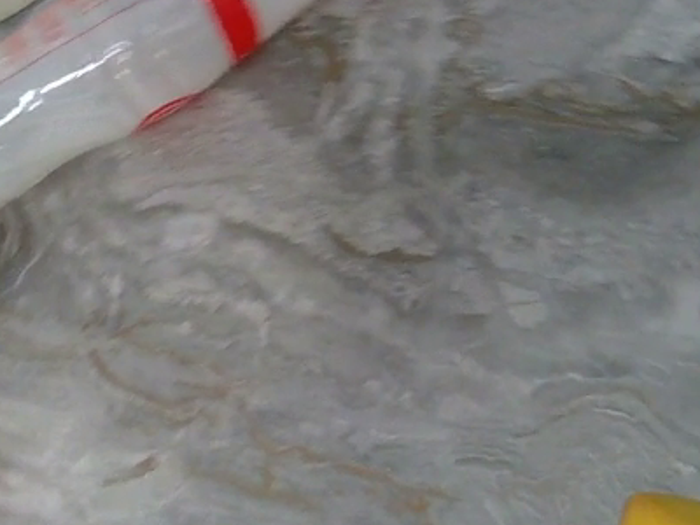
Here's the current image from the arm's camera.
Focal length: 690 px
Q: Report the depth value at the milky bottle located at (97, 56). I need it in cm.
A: ~22.8 cm
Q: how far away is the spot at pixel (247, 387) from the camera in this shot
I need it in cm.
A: ~23.8 cm
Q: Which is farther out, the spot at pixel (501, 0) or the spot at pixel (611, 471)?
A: the spot at pixel (501, 0)
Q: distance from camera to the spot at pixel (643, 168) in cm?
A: ~22.4 cm
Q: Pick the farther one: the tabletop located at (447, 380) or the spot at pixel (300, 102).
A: the spot at pixel (300, 102)
